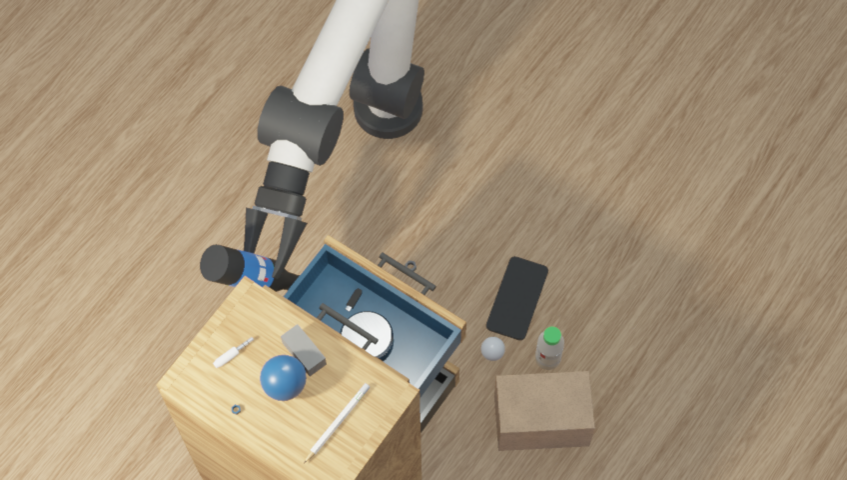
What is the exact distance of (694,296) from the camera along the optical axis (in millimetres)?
2714

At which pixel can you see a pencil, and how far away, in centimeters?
(338, 421), 213.5 centimeters

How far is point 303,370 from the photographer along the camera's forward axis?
2129 millimetres

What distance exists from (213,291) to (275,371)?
0.647m

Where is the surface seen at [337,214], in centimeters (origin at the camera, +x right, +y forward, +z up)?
(-16.2, 279.2, 4.8)

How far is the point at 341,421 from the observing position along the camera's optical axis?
213.8cm

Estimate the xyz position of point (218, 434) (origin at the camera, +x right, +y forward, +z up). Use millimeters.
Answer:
(-298, 2162, -282)

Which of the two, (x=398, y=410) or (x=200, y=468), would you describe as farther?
(x=200, y=468)

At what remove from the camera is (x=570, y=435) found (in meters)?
2.532

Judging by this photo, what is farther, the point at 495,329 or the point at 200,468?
the point at 495,329

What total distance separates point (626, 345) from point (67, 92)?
1187 mm

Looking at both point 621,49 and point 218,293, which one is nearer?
point 218,293

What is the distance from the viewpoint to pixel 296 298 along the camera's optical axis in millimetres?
2394

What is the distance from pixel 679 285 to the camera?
2.724 meters

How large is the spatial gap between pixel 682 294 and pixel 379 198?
591mm

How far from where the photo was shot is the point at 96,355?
2.672 meters

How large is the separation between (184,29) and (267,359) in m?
1.017

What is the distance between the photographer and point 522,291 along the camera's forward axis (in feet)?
8.898
